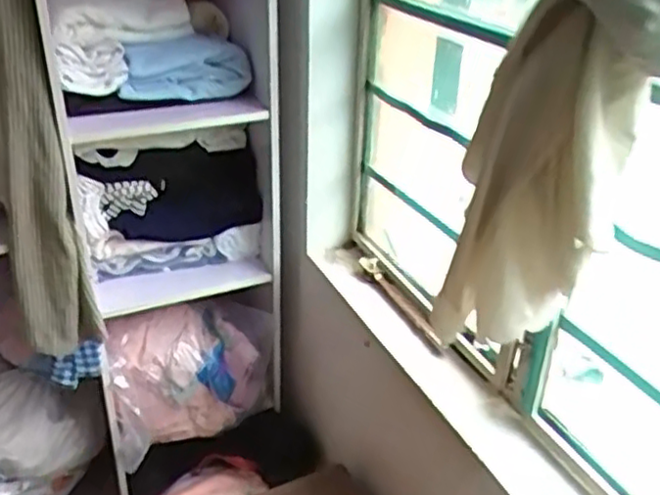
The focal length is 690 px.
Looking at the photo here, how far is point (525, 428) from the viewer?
1.015 meters

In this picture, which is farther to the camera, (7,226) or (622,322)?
(7,226)

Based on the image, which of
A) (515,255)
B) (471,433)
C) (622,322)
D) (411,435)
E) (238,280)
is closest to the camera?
(515,255)

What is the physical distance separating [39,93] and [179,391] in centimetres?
69.2

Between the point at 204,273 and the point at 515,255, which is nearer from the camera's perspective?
the point at 515,255

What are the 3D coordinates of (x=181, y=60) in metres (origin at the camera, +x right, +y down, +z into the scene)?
(-0.286, -0.361, 1.326)

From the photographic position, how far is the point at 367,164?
1396mm

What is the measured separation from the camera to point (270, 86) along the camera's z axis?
134.3 cm

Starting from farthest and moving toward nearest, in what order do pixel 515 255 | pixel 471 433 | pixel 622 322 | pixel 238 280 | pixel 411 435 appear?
pixel 238 280, pixel 411 435, pixel 471 433, pixel 622 322, pixel 515 255

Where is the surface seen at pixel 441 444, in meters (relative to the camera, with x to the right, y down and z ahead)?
(0.175, 0.311, 1.086)

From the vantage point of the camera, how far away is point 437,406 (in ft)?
3.531

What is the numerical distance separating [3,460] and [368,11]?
1.172 metres

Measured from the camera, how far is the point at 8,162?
118.6 cm

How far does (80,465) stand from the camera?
164.5 centimetres

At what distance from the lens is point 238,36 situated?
4.571 ft

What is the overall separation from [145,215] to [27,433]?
54.0 centimetres

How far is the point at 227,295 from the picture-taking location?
1541 millimetres

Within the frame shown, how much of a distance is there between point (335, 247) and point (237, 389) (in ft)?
1.278

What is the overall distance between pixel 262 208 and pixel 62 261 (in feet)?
1.416

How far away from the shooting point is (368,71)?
4.282 feet

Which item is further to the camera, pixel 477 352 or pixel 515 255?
pixel 477 352

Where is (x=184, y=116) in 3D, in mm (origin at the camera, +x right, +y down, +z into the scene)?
(-287, -258, 1358)

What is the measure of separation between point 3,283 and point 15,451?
0.361 metres
